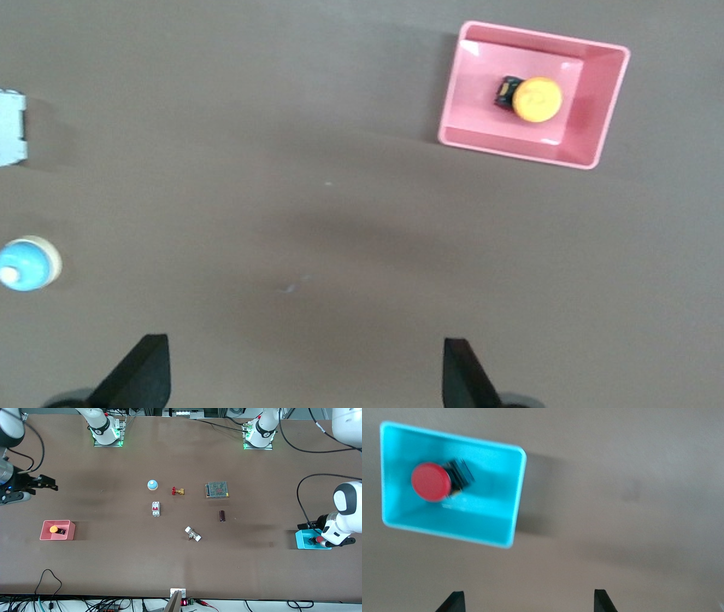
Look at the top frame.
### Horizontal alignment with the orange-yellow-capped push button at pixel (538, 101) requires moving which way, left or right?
Right, I think.

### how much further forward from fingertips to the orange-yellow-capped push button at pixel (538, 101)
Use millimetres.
Around 247 mm to go.

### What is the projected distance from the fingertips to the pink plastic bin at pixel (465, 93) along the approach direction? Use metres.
0.331 m more.

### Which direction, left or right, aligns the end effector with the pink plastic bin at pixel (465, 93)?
My answer: right.

